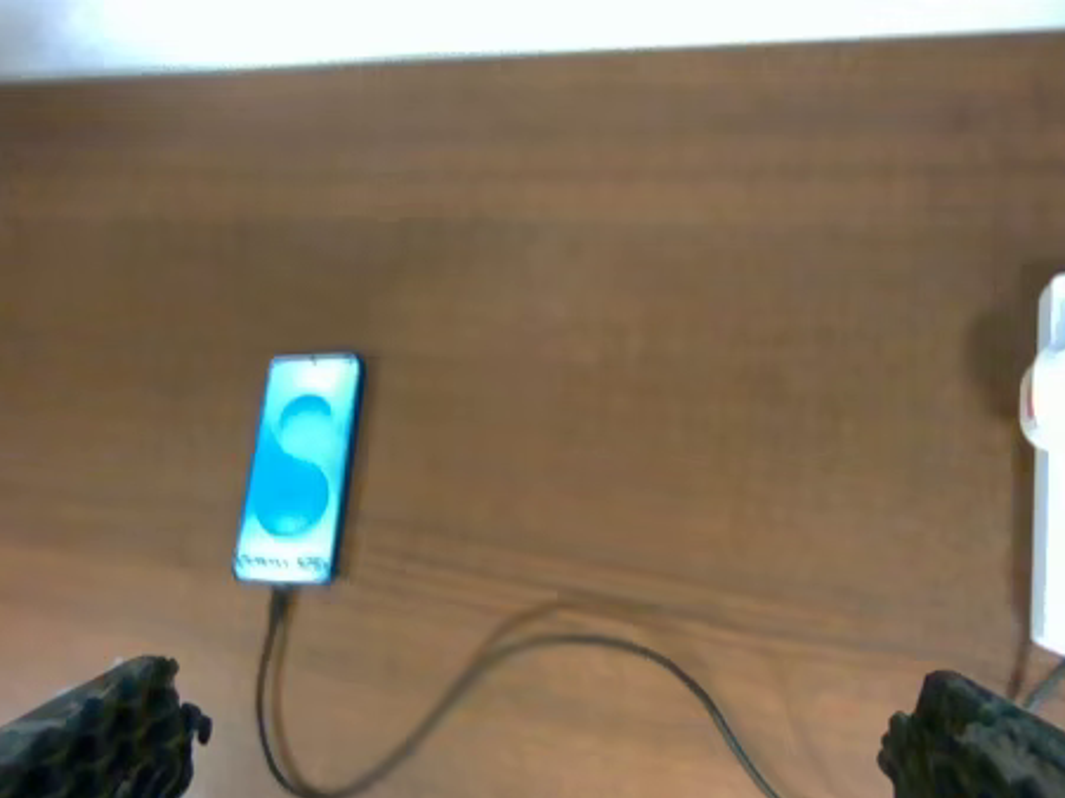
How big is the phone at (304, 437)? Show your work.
Real size ≈ 15.8 cm
Edges: (283, 581), (317, 355)
Apparent size = √((317 - 283)² + (581 - 355)²) = 229 px
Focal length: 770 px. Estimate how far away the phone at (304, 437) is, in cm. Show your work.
Distance = focal length × real size / apparent size = 770 × 15.8 / 229 = 53.1 cm
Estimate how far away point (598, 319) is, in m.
0.514
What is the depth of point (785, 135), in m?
0.526
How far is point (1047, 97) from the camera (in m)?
0.491
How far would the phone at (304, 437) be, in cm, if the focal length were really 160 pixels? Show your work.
Distance = focal length × real size / apparent size = 160 × 15.8 / 229 = 11.0 cm
